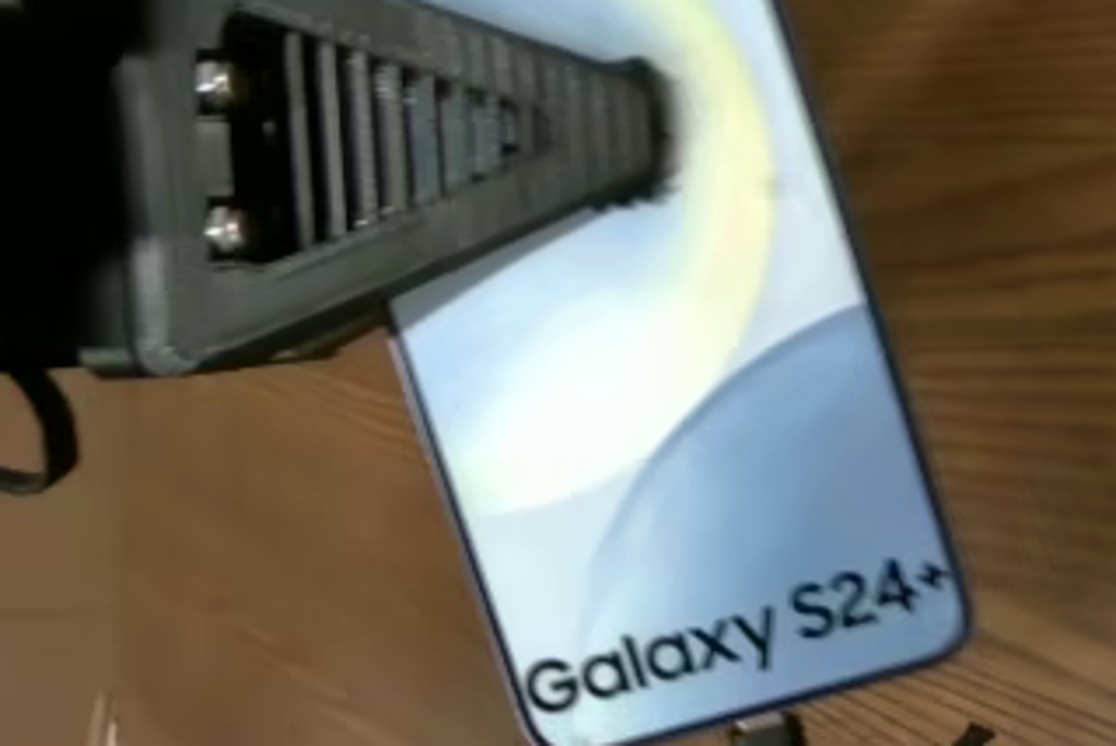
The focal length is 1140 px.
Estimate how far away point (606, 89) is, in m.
0.161
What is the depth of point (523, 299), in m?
0.176
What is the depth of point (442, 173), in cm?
16.3
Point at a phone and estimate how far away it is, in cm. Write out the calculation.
Position in the image: (648, 365)
Endpoints: (392, 308), (825, 169)
Apparent size = √((825 − 392)² + (308 − 169)²) = 455 px
Actual size ≈ 7.0 cm
Depth = focal length × actual size / apparent size = 1140 × 7.0 / 455 = 17.5 cm
